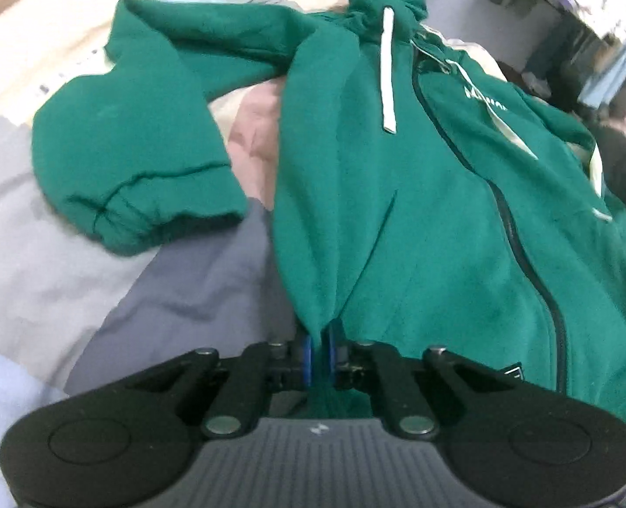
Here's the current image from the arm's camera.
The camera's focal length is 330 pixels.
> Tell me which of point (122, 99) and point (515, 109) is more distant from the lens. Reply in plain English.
Between point (122, 99) and point (515, 109), the more distant from the lens is point (515, 109).
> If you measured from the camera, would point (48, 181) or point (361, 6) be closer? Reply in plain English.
Of point (48, 181) and point (361, 6), the shallower in depth is point (48, 181).
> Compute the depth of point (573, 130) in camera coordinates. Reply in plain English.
Looking through the camera, point (573, 130) is about 41.7 cm away.
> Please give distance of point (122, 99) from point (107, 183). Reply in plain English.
The distance of point (122, 99) from point (107, 183) is about 8.2 cm.
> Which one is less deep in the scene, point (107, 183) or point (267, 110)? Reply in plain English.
For point (107, 183) versus point (267, 110), closer to the camera is point (107, 183).
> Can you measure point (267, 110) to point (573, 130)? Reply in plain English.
From point (267, 110) to point (573, 130) it is 53.5 cm.
